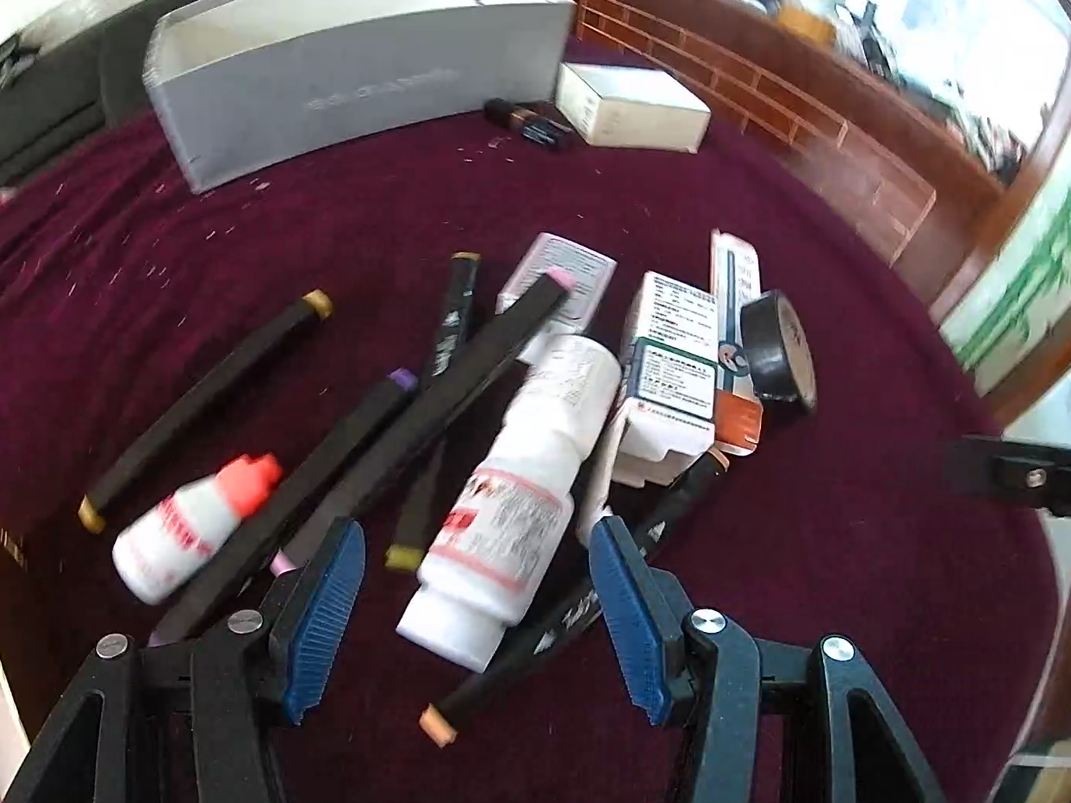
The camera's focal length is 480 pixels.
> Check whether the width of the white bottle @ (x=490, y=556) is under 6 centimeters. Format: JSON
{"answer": true}
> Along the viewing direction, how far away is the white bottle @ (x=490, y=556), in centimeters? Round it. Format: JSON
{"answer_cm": 13}
